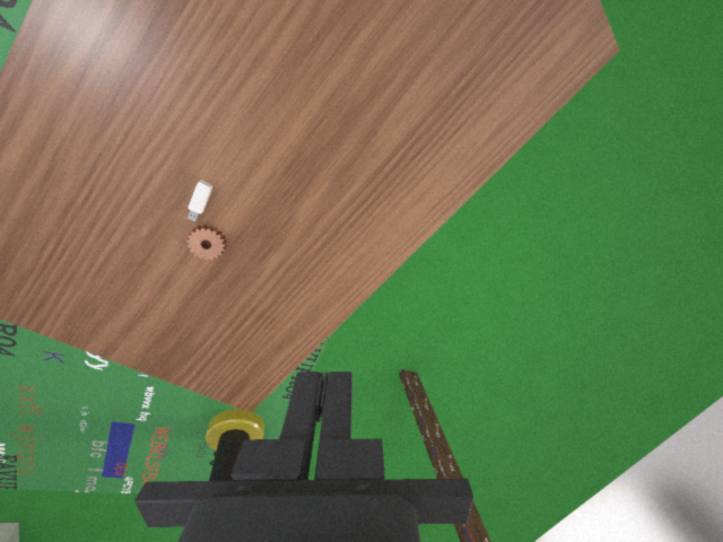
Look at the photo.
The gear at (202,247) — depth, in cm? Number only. 34.7
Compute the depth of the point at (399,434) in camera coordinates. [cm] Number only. 224.6
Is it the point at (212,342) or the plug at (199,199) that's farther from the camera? point at (212,342)
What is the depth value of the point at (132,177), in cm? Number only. 31.1
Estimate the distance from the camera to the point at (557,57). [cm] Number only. 32.7
